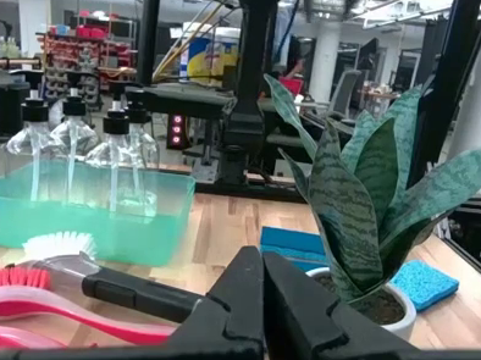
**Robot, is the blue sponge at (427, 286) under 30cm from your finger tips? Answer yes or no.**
no

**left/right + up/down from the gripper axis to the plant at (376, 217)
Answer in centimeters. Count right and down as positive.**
10.2, 6.2

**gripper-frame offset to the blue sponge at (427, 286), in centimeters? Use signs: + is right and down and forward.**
23.3, 21.1, 32.1

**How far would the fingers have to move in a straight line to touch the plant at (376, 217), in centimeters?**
21.8

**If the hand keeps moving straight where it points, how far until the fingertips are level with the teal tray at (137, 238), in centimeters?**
32.8

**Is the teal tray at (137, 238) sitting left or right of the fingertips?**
left

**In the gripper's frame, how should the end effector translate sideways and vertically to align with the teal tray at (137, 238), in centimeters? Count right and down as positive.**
-12.0, 15.1

